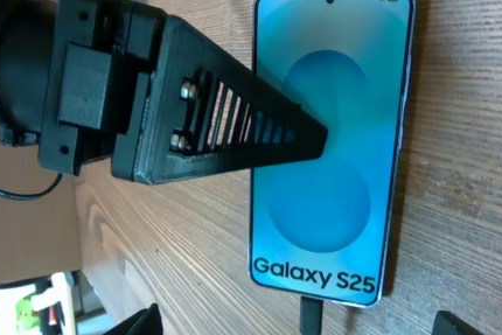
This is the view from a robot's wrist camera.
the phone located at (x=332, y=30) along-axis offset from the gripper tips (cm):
10
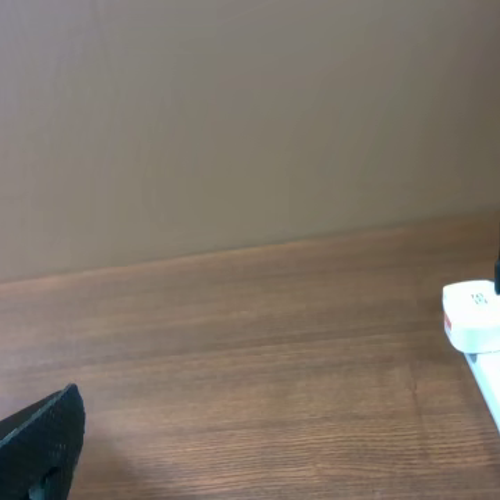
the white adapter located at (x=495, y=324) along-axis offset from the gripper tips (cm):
20
